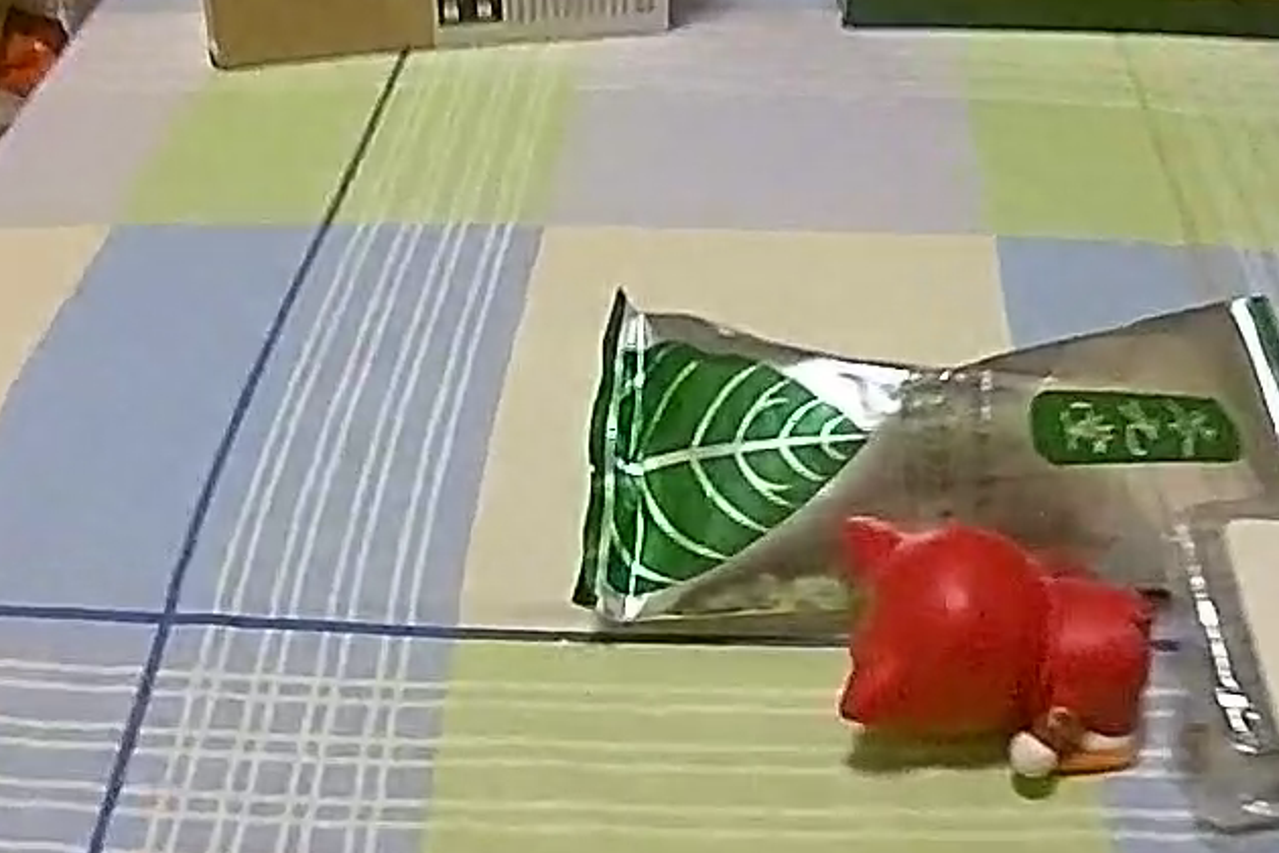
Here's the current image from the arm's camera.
1. left or right: which way does the red toy go to reach the green-and-silver snack packet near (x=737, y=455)?
left
2. Relative to the photo, should the green-and-silver snack packet be pushed down or up so it arrives at the red toy?
down
3. Does the red toy span more than 2 centimetres in width?
Yes.
